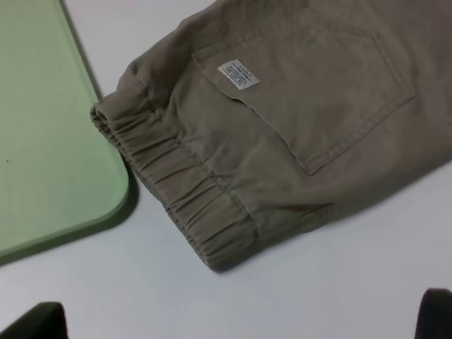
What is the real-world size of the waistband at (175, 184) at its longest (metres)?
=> Looks like 0.163 m.
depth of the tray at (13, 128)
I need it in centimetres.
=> The depth is 43.8 cm.
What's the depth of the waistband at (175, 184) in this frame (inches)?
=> The waistband at (175, 184) sits about 15.1 in away.
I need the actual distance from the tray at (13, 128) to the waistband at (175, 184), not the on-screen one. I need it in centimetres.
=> 15.8 cm
